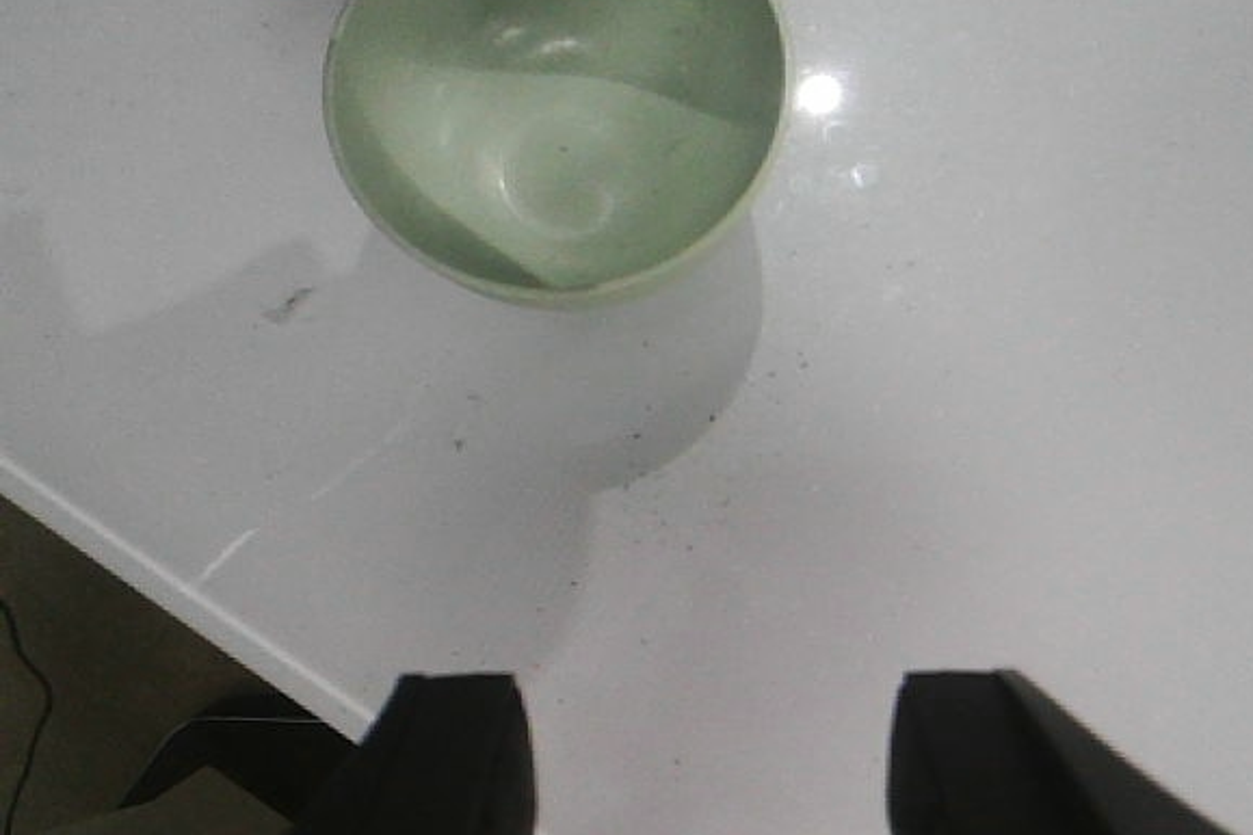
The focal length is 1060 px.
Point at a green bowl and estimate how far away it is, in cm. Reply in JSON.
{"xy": [557, 124], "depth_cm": 35.4}
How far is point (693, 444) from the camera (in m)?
0.345
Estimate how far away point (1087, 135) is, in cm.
36.7
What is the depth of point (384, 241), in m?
0.363
